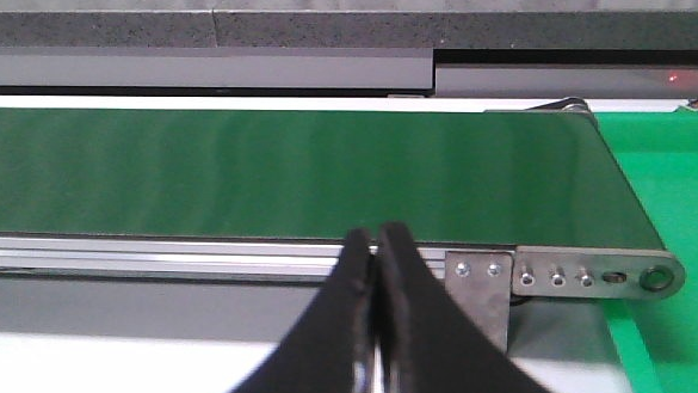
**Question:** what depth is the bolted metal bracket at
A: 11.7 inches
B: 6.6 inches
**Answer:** A: 11.7 inches

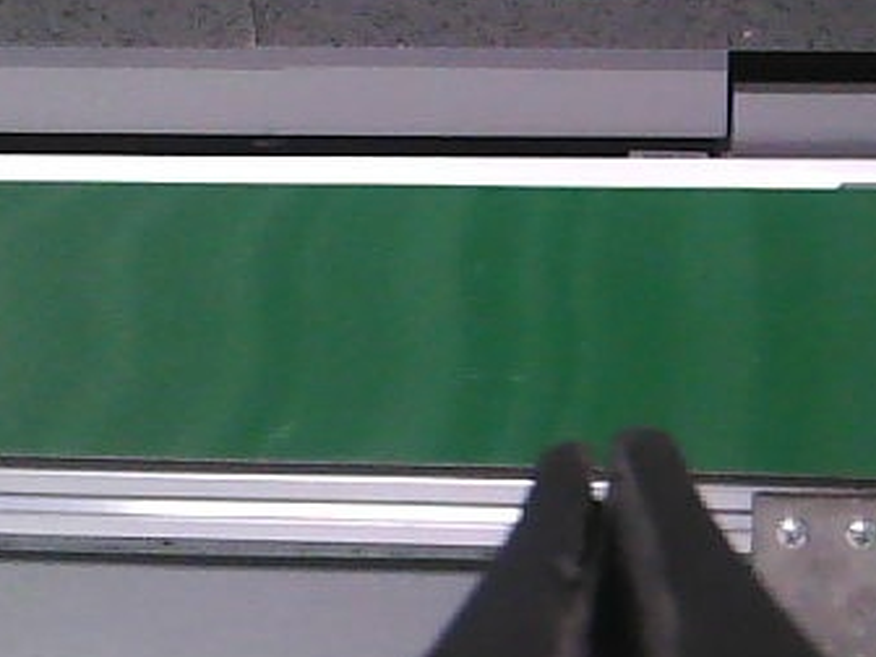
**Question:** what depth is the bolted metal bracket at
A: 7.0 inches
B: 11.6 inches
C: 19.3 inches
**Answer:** B: 11.6 inches

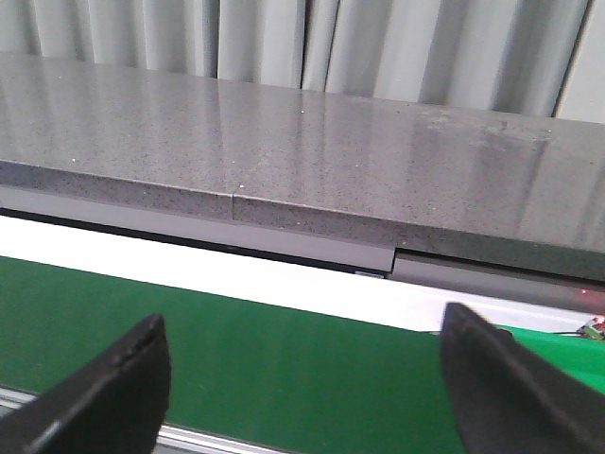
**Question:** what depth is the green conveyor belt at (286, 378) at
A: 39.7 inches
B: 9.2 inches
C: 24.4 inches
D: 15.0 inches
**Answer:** D: 15.0 inches

